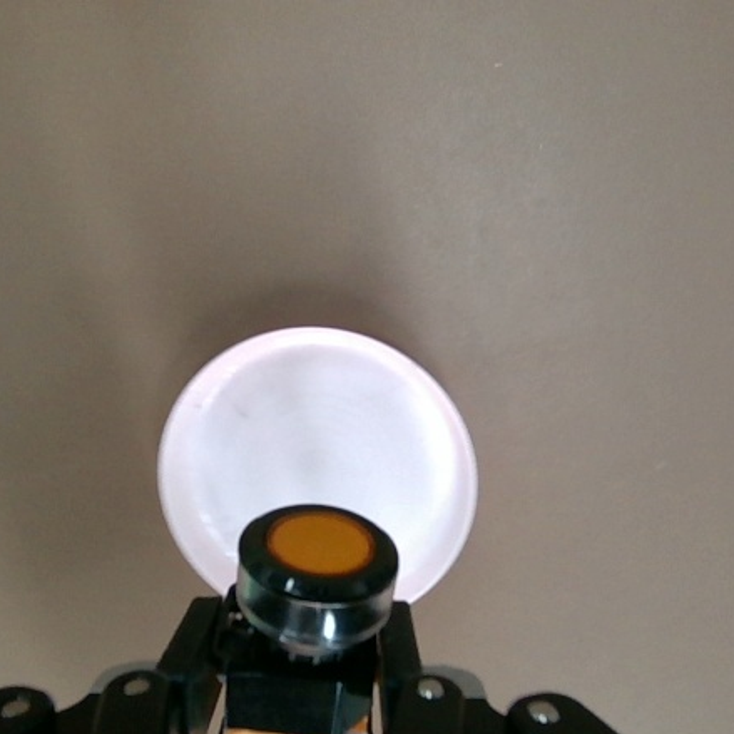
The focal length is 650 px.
Query: Which is further off, the orange switch at (315, 579) or the pink plate at (318, 455)?
Result: the pink plate
Query: Planning a pinch grasp on the orange switch at (315, 579): how wide is it? Answer in centimetres.
Result: around 3.3 cm
